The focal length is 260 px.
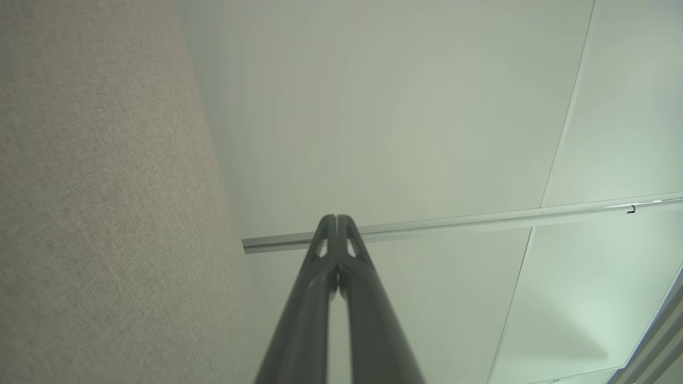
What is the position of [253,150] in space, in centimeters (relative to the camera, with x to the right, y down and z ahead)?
(-23.8, -14.5, 71.1)

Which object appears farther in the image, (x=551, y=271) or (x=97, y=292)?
(x=551, y=271)

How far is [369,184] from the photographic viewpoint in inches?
31.11

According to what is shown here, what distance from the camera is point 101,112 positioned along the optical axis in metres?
0.188

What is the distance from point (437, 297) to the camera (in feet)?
3.329

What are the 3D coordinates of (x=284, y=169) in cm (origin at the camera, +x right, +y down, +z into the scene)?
(-16.1, -9.6, 74.3)

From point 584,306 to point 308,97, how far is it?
1.473 meters

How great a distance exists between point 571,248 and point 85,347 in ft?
4.394

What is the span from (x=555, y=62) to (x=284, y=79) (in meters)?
0.737

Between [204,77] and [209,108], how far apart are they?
0.073 m

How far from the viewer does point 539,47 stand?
66.8cm

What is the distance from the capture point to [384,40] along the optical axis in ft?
2.078

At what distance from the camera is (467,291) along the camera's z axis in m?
1.016

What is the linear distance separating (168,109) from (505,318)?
135.1cm

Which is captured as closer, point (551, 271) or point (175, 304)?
point (175, 304)

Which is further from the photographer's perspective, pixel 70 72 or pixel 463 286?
pixel 463 286

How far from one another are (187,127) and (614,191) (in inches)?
51.19

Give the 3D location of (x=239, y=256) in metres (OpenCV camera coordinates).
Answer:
(-0.171, 0.090, 0.441)

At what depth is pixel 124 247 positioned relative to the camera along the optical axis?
192 millimetres

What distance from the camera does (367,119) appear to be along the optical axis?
71.0 centimetres

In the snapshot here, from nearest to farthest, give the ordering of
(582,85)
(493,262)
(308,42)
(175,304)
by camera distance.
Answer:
(175,304) → (308,42) → (582,85) → (493,262)

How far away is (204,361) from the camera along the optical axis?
27.5 centimetres

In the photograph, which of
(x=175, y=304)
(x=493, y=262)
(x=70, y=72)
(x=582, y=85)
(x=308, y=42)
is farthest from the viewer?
(x=493, y=262)
